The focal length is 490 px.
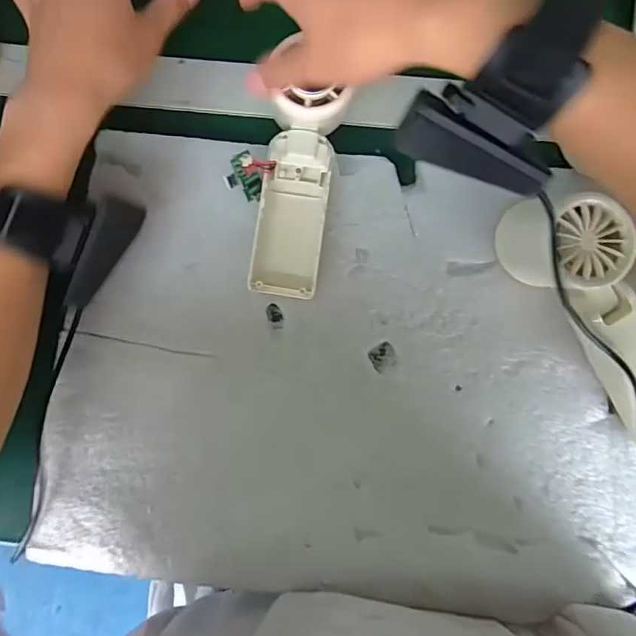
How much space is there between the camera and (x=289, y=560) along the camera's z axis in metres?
0.334

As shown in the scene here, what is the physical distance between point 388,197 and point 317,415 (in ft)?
0.495

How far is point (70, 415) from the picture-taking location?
31.6cm

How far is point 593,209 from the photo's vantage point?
283mm

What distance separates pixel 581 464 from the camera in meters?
0.346

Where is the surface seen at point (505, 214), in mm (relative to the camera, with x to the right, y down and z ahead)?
(121, -70, 328)

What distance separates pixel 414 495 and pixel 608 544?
0.118 meters

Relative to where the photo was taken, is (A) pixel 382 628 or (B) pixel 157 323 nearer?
(A) pixel 382 628

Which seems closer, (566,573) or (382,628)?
(382,628)

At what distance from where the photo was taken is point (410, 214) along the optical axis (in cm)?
33.4

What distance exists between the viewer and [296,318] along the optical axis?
1.093ft

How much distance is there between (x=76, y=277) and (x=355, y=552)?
236mm

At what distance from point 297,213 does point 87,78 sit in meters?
0.149

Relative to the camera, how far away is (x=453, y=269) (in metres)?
0.338

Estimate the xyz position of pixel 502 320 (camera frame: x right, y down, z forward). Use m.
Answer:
(0.118, -0.002, 0.341)

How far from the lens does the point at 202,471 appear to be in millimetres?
327

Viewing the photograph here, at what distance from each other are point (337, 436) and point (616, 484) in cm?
17.2

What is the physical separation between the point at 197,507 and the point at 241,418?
0.060 meters

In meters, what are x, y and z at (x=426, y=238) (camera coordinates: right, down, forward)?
(0.071, -0.056, 0.336)

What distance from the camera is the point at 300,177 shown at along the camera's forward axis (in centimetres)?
31.6
